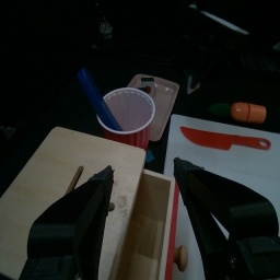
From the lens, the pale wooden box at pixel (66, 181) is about 18.6 cm away.
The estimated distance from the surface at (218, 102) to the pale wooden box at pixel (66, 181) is 40.6 cm.
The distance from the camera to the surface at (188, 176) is 11.6 cm.
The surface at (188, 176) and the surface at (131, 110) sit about 20.6 cm from each other.
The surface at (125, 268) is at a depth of 21.6 cm.
